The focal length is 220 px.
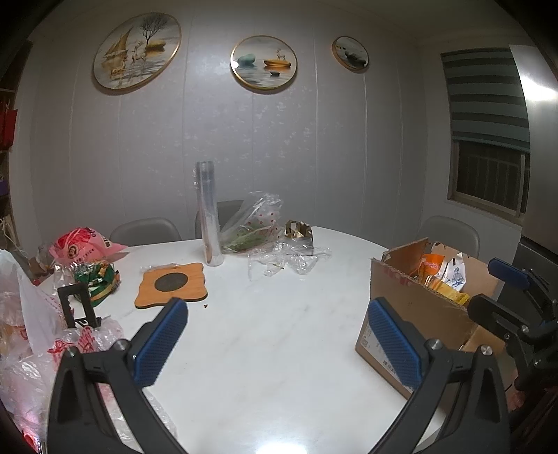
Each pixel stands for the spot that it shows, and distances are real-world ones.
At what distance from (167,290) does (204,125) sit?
0.935 meters

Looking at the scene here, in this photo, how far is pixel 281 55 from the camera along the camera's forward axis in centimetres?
94.2

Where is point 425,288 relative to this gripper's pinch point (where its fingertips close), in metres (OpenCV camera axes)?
(0.148, 0.018, 0.042)

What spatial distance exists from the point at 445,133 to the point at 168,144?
7.028ft

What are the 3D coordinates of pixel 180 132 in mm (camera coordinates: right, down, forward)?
(-536, -566, 987)

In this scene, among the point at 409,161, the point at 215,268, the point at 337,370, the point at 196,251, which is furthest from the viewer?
the point at 409,161

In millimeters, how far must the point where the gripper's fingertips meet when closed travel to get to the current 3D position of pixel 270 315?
306

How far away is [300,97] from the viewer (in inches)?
43.43

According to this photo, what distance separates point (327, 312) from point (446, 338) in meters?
0.279

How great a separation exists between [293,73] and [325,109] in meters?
0.313

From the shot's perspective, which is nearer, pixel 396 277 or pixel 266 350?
pixel 396 277

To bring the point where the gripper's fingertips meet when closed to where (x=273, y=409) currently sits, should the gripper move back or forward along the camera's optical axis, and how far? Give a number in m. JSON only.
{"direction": "forward", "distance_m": 0.087}

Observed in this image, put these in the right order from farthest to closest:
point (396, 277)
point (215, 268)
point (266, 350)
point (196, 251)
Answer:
1. point (196, 251)
2. point (215, 268)
3. point (266, 350)
4. point (396, 277)

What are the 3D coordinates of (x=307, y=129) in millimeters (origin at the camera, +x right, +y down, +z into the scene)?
(181, -654, 1193)

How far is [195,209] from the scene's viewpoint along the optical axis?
115.8 cm

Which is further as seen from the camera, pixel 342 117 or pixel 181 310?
pixel 342 117

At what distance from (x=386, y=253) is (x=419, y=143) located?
1870 millimetres

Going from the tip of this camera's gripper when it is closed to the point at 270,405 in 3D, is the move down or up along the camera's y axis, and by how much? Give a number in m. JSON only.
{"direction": "down", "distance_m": 0.196}

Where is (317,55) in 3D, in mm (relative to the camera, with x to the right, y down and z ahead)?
(260, -1175, 1006)

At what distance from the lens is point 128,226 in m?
0.836

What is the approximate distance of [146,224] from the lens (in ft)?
2.895

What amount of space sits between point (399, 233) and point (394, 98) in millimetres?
1201

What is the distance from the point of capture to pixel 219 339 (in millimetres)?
344

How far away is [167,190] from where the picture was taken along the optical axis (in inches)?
42.10

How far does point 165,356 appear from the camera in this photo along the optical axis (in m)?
0.078

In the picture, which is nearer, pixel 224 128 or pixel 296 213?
pixel 224 128

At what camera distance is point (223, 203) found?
1.153 meters
